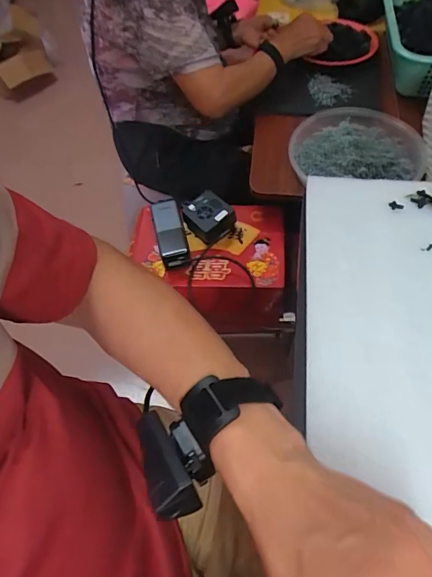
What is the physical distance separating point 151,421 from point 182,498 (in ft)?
0.196

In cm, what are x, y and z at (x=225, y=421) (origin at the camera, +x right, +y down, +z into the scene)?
(0.6, 8.4, 26.5)

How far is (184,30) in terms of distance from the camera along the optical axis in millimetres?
760

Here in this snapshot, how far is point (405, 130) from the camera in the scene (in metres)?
0.798

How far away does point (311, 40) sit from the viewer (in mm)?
898

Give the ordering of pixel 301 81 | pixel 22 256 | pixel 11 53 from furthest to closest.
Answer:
1. pixel 11 53
2. pixel 301 81
3. pixel 22 256

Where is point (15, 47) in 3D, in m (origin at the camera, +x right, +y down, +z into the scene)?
(-0.964, -1.158, 2.025)

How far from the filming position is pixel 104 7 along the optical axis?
2.643 feet

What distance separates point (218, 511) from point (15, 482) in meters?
0.202

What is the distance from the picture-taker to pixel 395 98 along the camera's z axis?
0.926m

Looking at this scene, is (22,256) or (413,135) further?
(413,135)

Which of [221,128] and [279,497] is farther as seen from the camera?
[221,128]

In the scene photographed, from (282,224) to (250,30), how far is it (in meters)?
0.517

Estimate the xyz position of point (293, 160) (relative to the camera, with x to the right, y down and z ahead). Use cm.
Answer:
(14.3, -23.7, 78.4)

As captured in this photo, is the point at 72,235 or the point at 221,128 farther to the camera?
the point at 221,128

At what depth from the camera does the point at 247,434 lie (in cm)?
26.0

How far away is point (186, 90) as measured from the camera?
32.83 inches

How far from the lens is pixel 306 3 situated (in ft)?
3.816

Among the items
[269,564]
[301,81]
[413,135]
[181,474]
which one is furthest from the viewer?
[301,81]

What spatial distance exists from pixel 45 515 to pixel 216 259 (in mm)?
539

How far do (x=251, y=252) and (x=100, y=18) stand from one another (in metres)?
0.549

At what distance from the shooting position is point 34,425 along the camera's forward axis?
297 mm

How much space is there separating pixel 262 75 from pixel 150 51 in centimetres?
21.6
